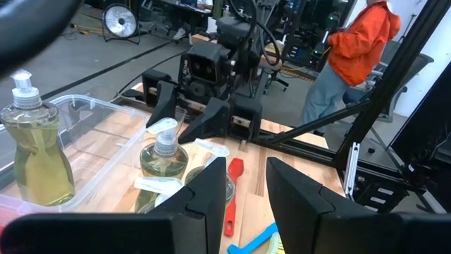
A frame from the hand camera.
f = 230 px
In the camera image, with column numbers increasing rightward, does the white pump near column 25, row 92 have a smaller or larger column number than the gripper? Smaller
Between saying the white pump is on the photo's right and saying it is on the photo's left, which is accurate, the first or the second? The second
